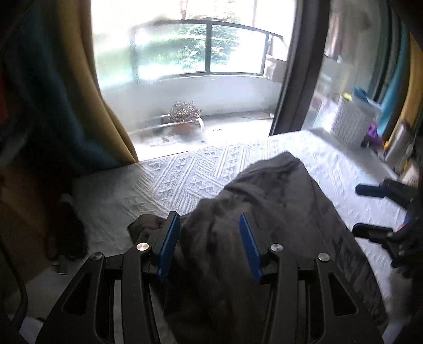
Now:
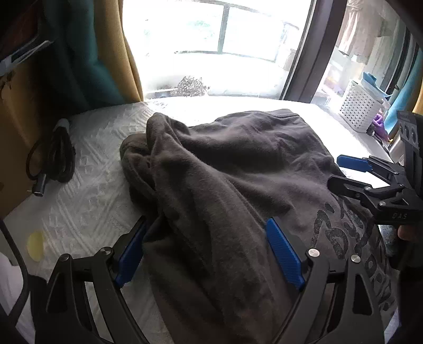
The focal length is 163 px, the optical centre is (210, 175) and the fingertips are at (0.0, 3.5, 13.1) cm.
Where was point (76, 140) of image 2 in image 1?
[81, 213]
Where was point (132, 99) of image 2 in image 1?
[126, 160]
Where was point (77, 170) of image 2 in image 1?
[90, 245]
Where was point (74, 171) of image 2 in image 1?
[88, 246]
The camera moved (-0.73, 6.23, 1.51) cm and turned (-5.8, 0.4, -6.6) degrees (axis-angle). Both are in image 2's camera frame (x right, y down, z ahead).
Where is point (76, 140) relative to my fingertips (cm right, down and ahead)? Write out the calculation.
In image 1: (81, 213)
Lens distortion: too large to triangulate
Estimated depth ≈ 16.6 cm
Right of the camera ≈ -18.8 cm
Down from the camera ≈ -4.8 cm
From the fingertips = (right, down, depth) - fingertips = (-18.8, -4.8, 16.6) - (0.0, 3.5, 13.1) = (-18.8, -8.3, 3.5) cm
Is that point where the fingertips would close? no
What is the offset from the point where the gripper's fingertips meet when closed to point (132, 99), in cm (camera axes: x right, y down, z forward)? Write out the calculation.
In image 1: (126, 160)
Lens distortion: too large to triangulate
Estimated depth ≈ 22.7 cm
Right of the camera ≈ -12.9 cm
Down from the camera ≈ -12.6 cm
From the fingertips = (right, down, depth) - fingertips = (-12.9, -12.6, 22.7) - (0.0, 3.5, 13.1) = (-12.9, -16.1, 9.6) cm
Is that point where the fingertips would close? no
